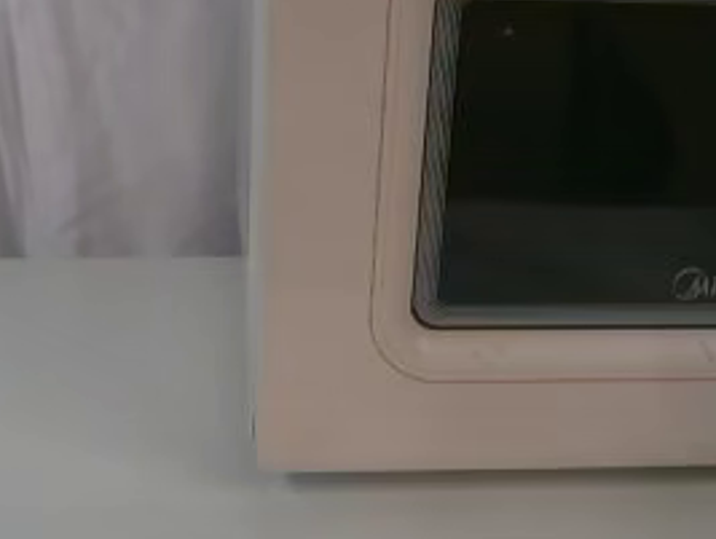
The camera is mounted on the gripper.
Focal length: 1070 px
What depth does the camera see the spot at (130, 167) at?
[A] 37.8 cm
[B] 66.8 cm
B
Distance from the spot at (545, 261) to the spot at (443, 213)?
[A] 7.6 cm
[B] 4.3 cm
B
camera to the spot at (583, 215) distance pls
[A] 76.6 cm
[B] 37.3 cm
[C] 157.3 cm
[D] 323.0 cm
B
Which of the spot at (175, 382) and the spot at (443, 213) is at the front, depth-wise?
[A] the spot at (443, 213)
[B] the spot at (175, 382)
A
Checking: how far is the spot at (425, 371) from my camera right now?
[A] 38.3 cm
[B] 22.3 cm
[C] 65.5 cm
A
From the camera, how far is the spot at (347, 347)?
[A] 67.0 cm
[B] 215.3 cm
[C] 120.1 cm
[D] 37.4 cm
D
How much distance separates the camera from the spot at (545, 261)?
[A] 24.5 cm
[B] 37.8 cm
B
